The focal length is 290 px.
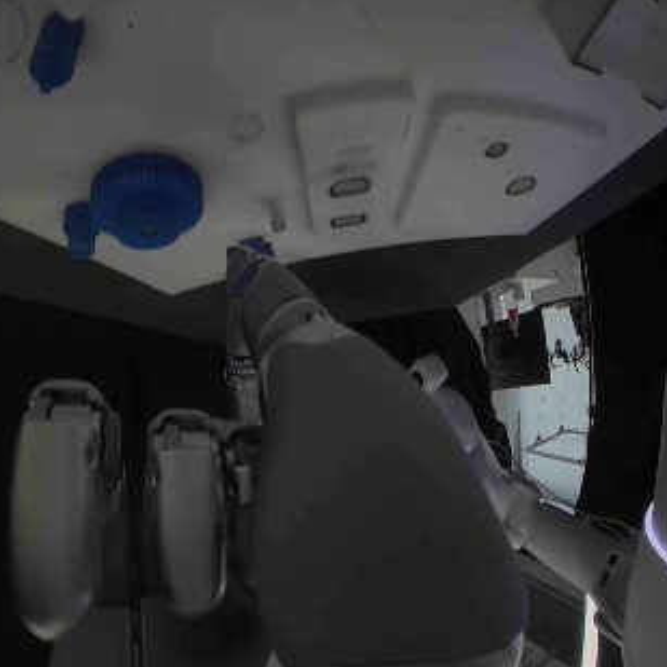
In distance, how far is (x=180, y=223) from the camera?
0.138 m

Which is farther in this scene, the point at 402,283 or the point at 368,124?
the point at 402,283

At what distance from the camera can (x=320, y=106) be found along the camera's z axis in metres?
0.112

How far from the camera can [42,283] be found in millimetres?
167

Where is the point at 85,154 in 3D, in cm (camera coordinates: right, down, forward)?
(-10.4, -6.9, 9.0)

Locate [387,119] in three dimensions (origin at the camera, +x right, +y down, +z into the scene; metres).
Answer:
(0.026, -0.078, 0.122)

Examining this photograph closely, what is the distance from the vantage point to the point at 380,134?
0.130 metres

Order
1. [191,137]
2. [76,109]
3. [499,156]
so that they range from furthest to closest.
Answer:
1. [499,156]
2. [191,137]
3. [76,109]

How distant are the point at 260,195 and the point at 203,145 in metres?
0.049

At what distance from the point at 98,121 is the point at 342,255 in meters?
0.229

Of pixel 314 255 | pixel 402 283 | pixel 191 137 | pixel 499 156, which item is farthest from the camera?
pixel 402 283

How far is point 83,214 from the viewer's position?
0.111 meters

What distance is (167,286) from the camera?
250 mm

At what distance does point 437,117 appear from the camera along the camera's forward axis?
4.87 inches

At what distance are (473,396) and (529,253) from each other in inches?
46.35

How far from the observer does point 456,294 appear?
1.793 ft

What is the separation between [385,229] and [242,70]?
0.544 feet

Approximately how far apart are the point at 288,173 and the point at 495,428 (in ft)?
5.203

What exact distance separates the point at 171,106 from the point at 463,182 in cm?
16.5

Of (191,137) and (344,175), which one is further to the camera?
(344,175)

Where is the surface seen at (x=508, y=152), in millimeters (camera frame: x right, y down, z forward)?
(100, -84, 143)

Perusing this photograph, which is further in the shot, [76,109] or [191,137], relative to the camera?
[191,137]

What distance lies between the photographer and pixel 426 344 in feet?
4.388
